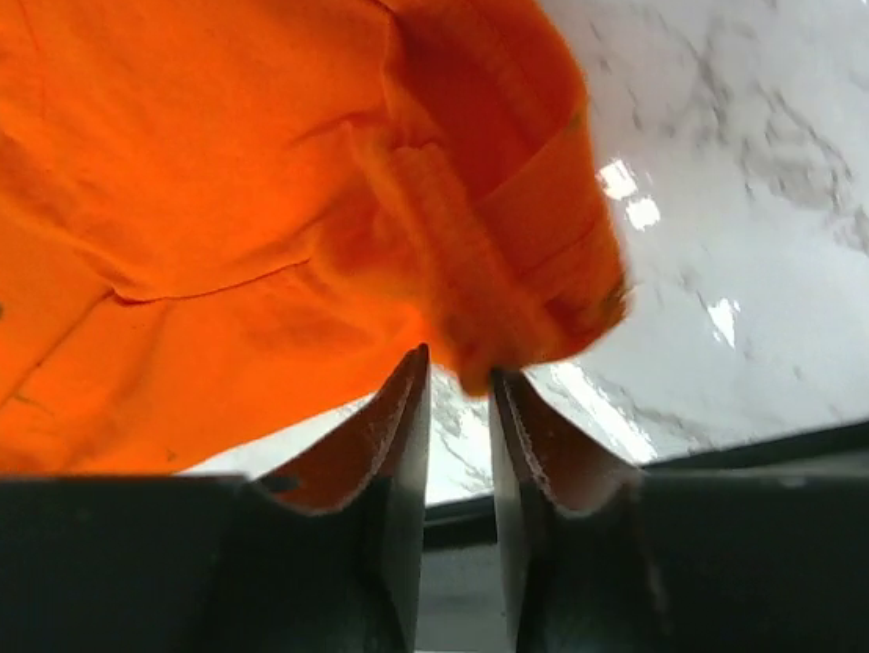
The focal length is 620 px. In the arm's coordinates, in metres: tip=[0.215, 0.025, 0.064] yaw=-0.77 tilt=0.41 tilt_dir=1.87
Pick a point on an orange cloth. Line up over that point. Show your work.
Orange cloth: pixel (265, 167)
Spot straight below the gripper: (478, 324)
Error right in the picture: about -0.085 m
Error up in the picture: about 0.012 m
Picture right, in the arm's axes = (cos(yaw), sin(yaw)) = (cos(-0.77), sin(-0.77)) = (0.718, -0.696)
Picture up, in the arm's axes = (-sin(yaw), cos(yaw)) = (0.696, 0.718)
Move = error right * picture right + error up * picture up = -0.085 * (0.718, -0.696) + 0.012 * (0.696, 0.718) = (-0.053, 0.068) m
Target = tip + move = (0.215, 0.025) + (-0.053, 0.068) = (0.162, 0.093) m
Distance to move = sqrt((-0.053)^2 + 0.068^2) = 0.086 m
Lined up before the move (within 0.02 m)? 0.086 >= 0.02, so no
